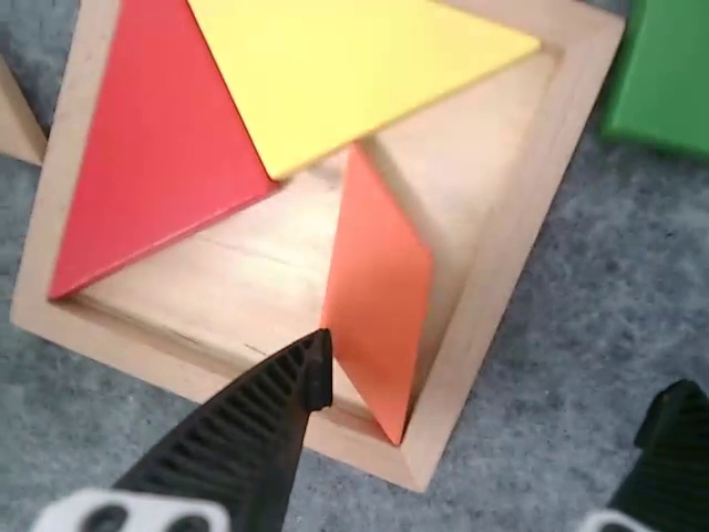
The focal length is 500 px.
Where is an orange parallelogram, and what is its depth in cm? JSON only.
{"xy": [377, 294], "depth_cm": 13.0}
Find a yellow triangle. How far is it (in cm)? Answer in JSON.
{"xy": [332, 65], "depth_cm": 12.6}
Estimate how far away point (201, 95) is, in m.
0.132
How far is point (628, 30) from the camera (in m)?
0.114
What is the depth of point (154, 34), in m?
0.131
